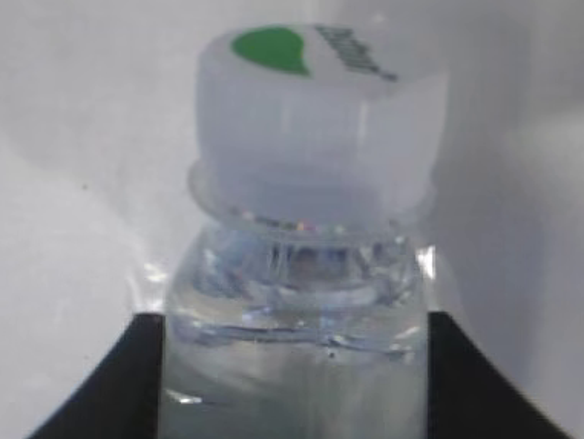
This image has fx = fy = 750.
Input: Checking: how far is the spot at (25, 418) from my camera right now in inches? Round it.
Output: 7 inches from the camera.
Input: How much distance separates the camera from the spot at (462, 132) in inches? Round it.
Output: 5 inches, roughly.
Input: What is the distance between the spot at (374, 14) and the spot at (25, 418), measured point to point in inches? Round it.
Output: That's roughly 5 inches.
Input: Looking at this photo, what's the depth of the spot at (374, 14) in inches? Round it.
Output: I'd say 5 inches.
Input: How far into the scene is the spot at (173, 165), counting from the camera in inches? Round it.
Output: 6 inches.
Input: How far is the spot at (173, 165) to the spot at (457, 43) in inches? Round it.
Output: I'd say 2 inches.
